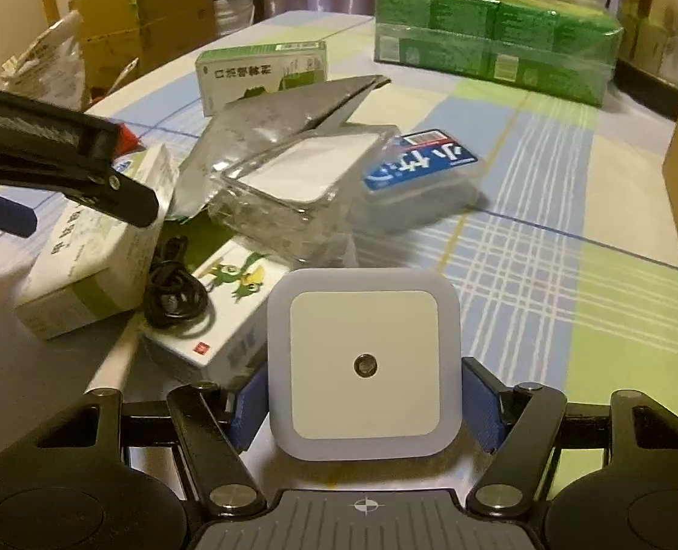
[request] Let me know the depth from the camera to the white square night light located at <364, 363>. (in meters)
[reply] roughly 0.122 m
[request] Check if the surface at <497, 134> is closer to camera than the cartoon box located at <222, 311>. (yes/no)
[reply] no
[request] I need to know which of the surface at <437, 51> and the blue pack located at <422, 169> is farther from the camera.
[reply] the surface at <437, 51>
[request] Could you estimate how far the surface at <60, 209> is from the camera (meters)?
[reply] roughly 0.277 m
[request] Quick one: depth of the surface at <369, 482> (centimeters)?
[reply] roughly 14.8 cm
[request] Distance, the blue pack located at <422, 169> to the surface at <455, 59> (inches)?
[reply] roughly 9.9 in
